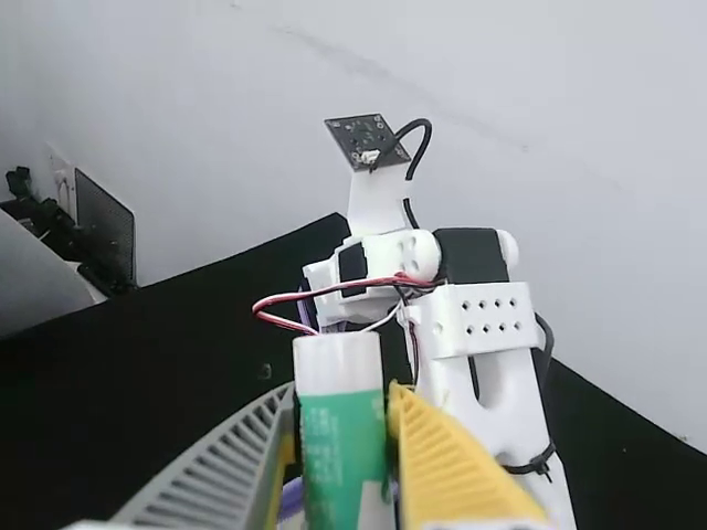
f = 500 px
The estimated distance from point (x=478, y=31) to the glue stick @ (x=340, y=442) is 50.7 centimetres.
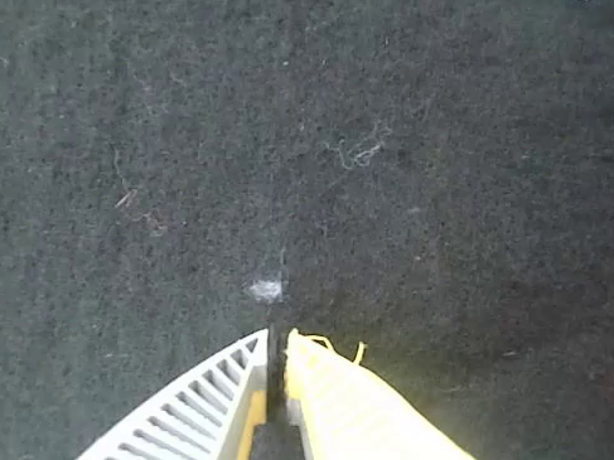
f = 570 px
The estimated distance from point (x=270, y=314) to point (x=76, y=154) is 6.8 centimetres.
